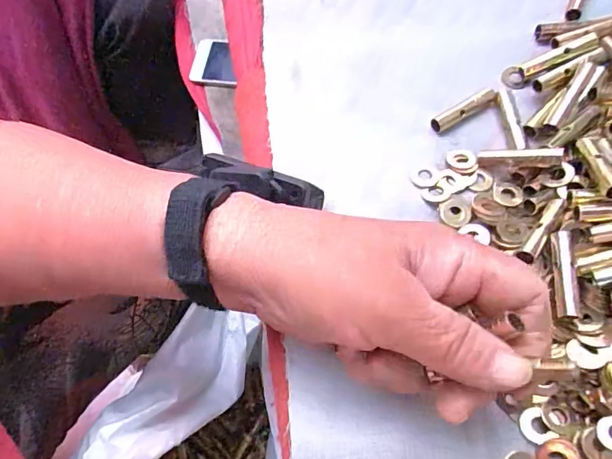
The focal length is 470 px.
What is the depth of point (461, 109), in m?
0.286
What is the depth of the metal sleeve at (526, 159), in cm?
27.0
